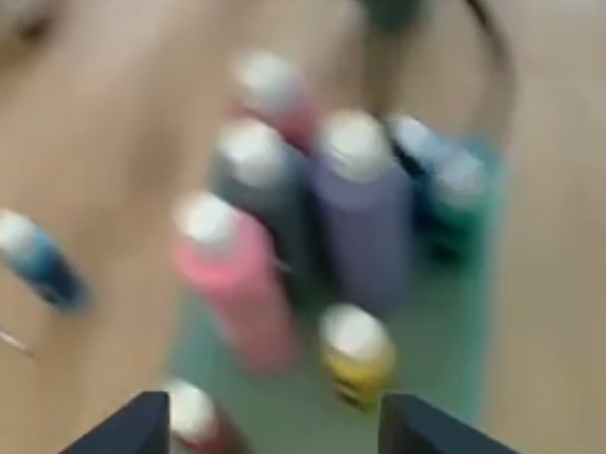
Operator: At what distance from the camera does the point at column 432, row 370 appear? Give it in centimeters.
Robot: roughly 47.7 centimeters
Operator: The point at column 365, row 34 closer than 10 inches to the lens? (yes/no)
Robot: no
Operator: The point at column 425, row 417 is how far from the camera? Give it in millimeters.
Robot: roughly 96 millimeters
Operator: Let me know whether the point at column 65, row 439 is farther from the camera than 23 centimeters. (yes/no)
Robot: yes
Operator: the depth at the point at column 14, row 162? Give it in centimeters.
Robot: roughly 62.2 centimeters
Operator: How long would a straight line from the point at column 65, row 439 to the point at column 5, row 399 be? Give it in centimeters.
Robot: roughly 6.2 centimeters
